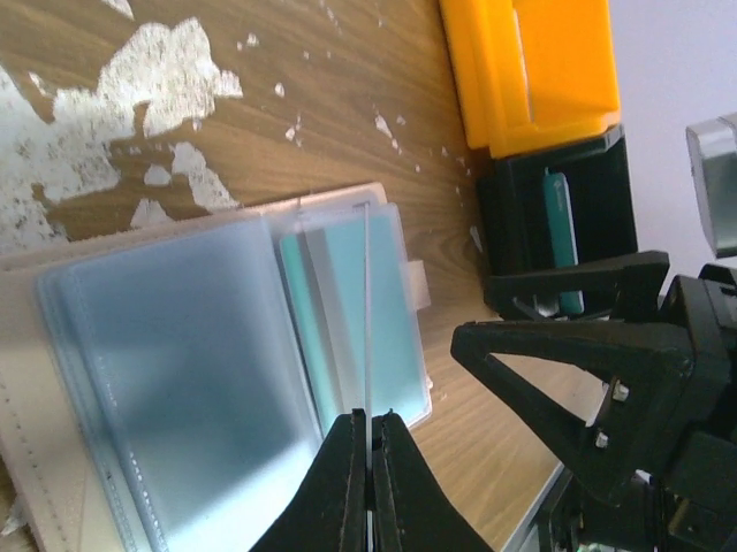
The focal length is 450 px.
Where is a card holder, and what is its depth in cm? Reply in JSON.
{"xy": [173, 332], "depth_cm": 11.6}
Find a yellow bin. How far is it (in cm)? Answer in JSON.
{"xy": [533, 60], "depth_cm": 38.7}
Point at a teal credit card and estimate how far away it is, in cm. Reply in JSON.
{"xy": [556, 192], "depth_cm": 27.2}
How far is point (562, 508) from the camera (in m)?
0.39
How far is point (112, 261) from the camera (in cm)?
10.6
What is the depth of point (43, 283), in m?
0.10
